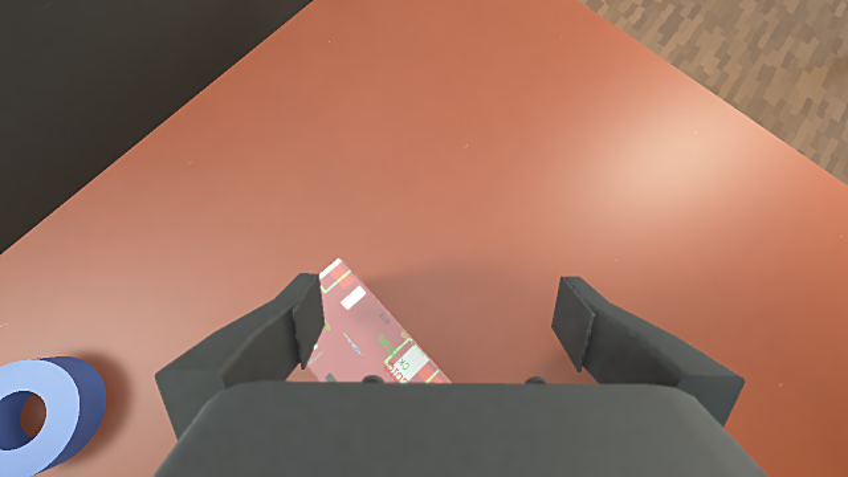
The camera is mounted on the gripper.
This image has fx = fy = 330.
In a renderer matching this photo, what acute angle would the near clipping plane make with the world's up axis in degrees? 75
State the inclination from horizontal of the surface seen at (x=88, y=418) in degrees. 90
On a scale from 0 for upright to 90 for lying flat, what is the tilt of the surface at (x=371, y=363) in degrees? 90
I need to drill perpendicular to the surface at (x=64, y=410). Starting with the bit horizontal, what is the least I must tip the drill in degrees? 90
